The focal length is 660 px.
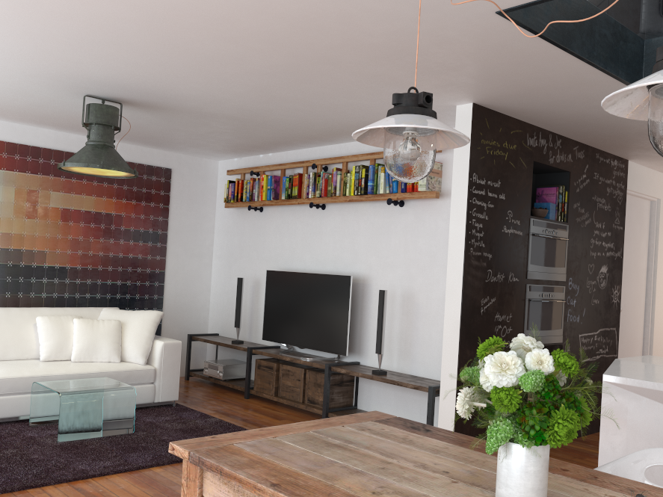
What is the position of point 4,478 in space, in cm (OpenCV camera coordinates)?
(-186, 131, 379)

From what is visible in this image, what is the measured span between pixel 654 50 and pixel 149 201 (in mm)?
5159

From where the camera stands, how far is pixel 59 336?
18.4 ft

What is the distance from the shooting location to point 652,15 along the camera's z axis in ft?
11.8

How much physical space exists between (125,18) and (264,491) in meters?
2.55

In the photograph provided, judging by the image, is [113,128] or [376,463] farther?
[113,128]

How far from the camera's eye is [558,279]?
17.4 ft

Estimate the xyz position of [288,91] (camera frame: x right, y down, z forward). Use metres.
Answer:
(-0.29, -1.07, 4.54)

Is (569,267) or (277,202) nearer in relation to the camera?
(569,267)

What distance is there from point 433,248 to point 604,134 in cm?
161

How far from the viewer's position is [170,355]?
584 centimetres

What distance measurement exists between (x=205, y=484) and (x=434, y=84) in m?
2.91

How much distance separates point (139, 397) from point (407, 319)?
7.76ft

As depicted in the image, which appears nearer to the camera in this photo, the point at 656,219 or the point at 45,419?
the point at 45,419

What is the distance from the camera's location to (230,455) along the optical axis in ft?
6.60

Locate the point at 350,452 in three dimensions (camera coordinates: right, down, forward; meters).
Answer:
(0.06, 0.65, 2.12)

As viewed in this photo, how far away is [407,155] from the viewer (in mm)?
2020

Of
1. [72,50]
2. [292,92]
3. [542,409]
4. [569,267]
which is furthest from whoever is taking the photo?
[569,267]

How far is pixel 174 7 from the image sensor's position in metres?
3.17

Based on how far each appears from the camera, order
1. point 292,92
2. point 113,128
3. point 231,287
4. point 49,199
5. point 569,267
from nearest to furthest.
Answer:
point 292,92
point 113,128
point 569,267
point 49,199
point 231,287

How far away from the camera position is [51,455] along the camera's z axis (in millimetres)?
4271

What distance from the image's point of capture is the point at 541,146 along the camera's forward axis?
201 inches

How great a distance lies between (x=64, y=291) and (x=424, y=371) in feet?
12.1
